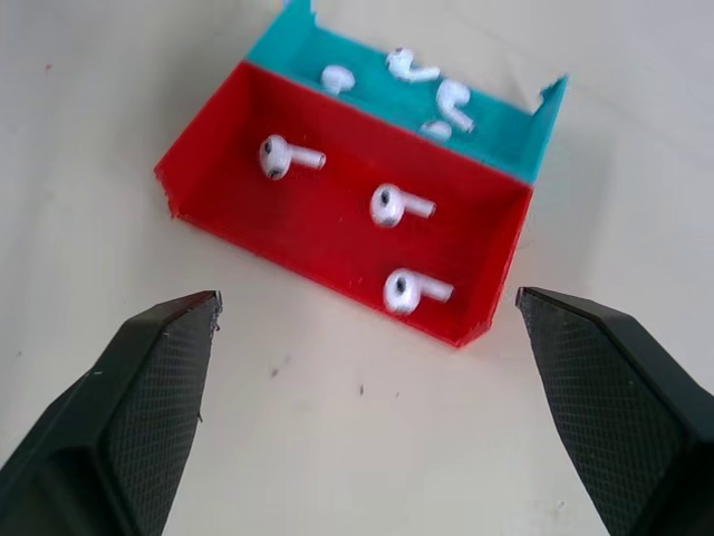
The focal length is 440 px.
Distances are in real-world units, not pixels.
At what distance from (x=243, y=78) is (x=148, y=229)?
86 millimetres

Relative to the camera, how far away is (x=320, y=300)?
0.203 m

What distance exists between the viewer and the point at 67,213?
208 millimetres

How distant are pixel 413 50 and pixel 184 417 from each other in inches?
10.42

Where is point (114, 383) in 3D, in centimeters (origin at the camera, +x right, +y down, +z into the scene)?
(-3.4, 1.7, 6.3)

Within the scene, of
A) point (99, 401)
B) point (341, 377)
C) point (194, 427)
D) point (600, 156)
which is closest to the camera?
point (99, 401)

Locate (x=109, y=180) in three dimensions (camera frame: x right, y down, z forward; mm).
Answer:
(-119, -44, 216)

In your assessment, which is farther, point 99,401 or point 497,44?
point 497,44

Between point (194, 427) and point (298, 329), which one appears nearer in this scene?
point (194, 427)

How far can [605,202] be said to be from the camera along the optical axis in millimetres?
237

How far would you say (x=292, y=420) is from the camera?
0.582ft

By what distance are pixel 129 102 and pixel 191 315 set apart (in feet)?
0.661

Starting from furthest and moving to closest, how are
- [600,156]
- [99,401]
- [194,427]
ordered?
[600,156] > [194,427] > [99,401]

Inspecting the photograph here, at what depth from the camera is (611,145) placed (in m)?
0.253

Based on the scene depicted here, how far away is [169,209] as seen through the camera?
0.213 metres

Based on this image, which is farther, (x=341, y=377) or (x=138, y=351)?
(x=341, y=377)

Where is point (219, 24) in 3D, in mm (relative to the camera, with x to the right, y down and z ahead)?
(-79, -149, 264)

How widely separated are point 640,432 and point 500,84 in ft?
0.830

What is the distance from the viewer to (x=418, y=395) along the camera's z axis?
7.43 inches

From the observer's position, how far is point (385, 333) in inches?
7.89

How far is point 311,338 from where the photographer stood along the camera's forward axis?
19.5 centimetres

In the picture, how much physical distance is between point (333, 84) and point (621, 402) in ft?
0.706

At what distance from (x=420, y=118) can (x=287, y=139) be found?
0.249ft
